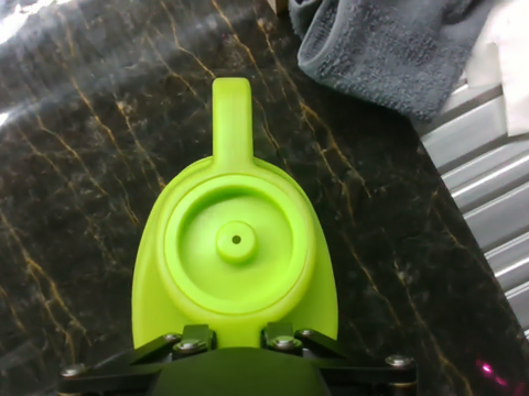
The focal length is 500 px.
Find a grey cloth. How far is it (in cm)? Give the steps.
Location: (386, 48)
Edge pixels: (299, 60), (466, 60)
Span in the image = 466 - 299 = 167 px
Real span ≈ 14.0 cm
Depth = focal length · real span / span in the image = 500 · 14.0 / 167 = 41.9 cm
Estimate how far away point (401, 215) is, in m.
0.441
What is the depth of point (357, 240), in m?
0.445
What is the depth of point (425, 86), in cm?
40.2
